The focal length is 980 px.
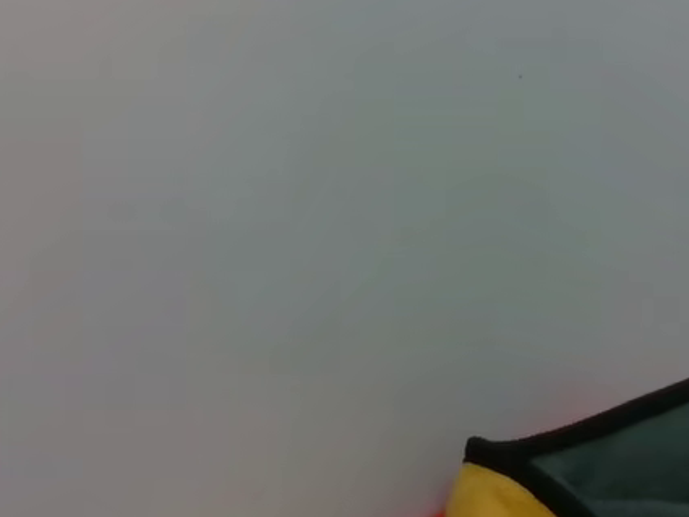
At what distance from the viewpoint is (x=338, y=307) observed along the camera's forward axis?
0.297 meters

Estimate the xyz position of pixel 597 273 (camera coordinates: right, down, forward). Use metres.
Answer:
(0.094, 0.005, 0.364)

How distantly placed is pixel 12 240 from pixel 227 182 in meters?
0.060

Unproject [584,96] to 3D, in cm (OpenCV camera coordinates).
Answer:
(8.8, -6.0, 36.2)

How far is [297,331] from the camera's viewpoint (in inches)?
11.37

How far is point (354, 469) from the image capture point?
29.9 centimetres

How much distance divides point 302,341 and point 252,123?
6.5 cm

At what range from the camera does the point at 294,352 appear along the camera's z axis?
28.8 centimetres

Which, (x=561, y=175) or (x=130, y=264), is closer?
(x=130, y=264)

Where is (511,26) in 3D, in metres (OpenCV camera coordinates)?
(0.058, -0.081, 0.340)

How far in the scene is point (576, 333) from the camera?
0.357m

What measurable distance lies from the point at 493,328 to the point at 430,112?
0.250ft

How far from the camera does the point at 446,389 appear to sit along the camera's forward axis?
321 millimetres

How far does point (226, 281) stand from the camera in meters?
0.276

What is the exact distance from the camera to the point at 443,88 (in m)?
0.322

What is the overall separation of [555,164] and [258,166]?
122mm

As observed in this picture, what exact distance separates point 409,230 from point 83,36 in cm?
11.5

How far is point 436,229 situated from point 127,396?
0.114m

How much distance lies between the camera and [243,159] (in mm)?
280

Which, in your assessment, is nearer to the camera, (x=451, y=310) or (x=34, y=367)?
(x=34, y=367)

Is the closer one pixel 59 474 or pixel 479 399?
pixel 59 474
